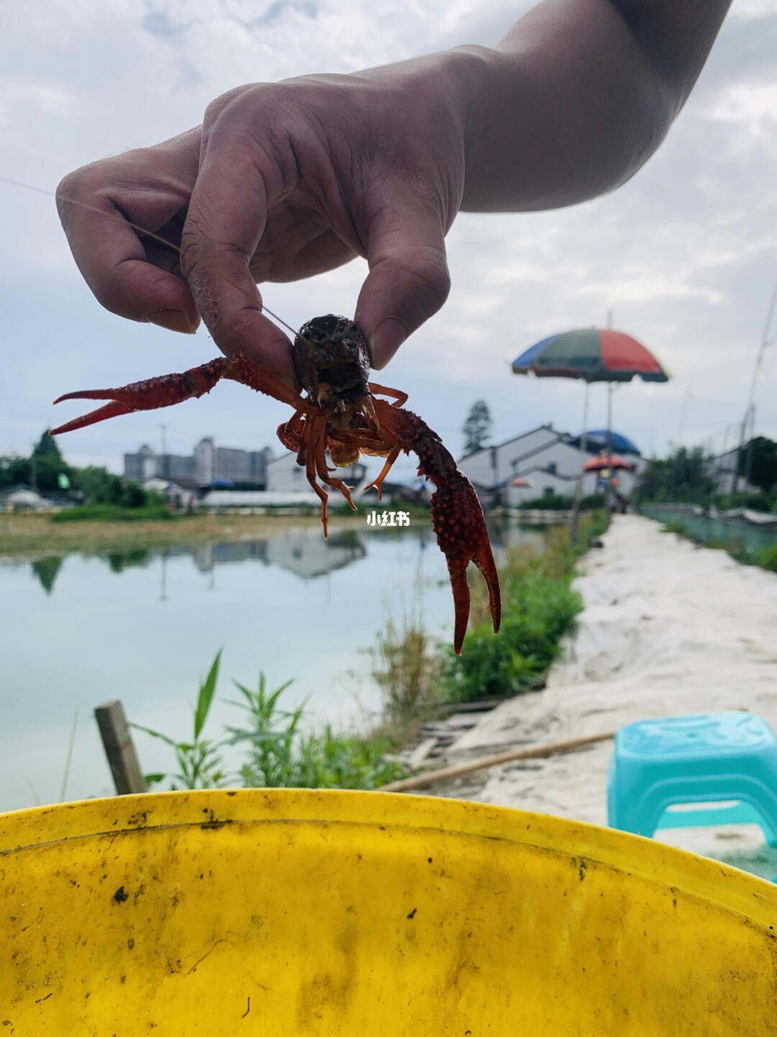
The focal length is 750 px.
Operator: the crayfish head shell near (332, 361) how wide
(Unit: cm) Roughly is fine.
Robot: 3
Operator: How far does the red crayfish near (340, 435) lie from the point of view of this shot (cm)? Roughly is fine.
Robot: 28
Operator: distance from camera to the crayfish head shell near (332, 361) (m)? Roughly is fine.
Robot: 0.27
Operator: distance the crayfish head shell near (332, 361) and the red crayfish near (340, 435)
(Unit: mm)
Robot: 28
